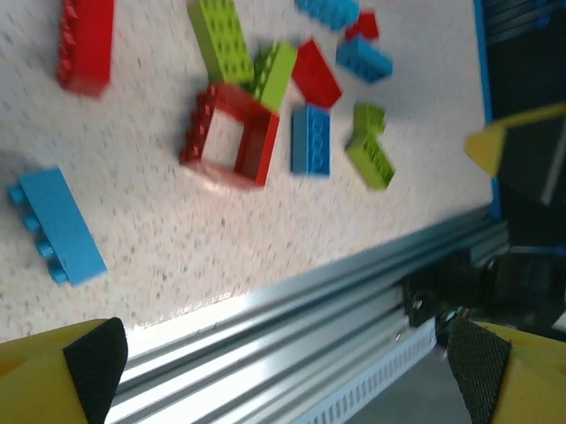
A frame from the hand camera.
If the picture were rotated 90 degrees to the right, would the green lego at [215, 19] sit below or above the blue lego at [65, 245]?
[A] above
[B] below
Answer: [B] below
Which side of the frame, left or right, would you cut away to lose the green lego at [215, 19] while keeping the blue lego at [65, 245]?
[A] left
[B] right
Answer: [B] right
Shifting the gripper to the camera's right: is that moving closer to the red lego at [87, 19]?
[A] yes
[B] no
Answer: [B] no
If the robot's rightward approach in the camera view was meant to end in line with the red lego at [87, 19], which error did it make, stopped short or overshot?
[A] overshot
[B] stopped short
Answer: [A] overshot
